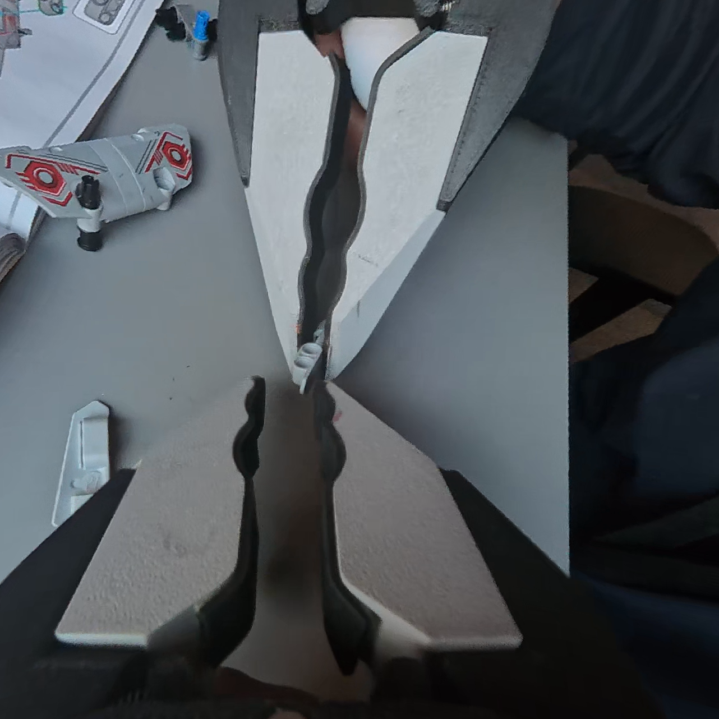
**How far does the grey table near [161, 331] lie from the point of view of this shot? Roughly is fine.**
6 in

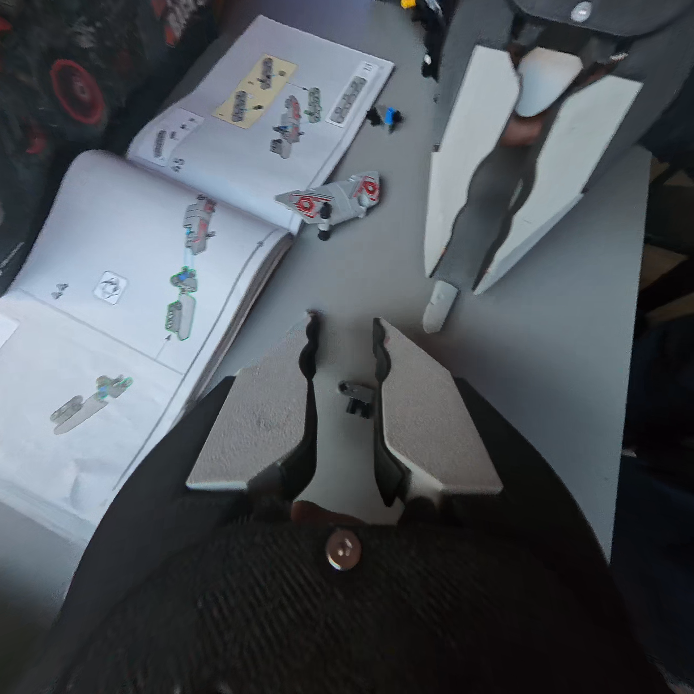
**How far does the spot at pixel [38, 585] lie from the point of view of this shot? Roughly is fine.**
5 in

